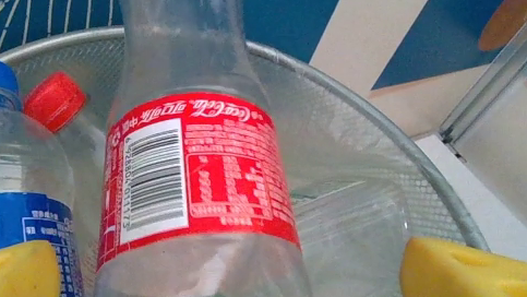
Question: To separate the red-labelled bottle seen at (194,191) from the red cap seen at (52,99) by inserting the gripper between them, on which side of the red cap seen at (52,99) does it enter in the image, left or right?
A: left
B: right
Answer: B: right

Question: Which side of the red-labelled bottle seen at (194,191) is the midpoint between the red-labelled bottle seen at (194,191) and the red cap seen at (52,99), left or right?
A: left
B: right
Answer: A: left

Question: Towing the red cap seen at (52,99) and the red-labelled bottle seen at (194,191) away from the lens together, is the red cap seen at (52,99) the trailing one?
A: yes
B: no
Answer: B: no

